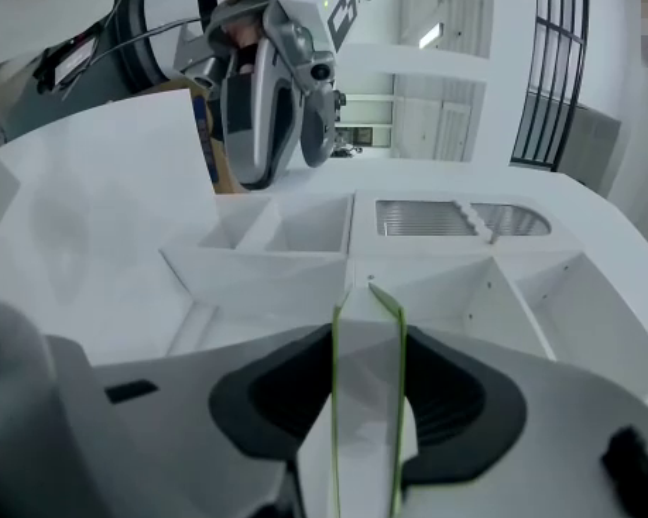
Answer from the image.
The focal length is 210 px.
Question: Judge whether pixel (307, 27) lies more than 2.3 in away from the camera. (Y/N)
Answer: Y

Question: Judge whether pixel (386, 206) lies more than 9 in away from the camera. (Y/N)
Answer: Y

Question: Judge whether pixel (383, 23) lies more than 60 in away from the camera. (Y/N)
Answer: Y

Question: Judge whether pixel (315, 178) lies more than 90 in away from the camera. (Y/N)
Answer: N

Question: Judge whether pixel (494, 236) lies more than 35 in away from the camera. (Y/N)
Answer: N

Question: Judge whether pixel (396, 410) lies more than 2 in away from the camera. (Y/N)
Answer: Y

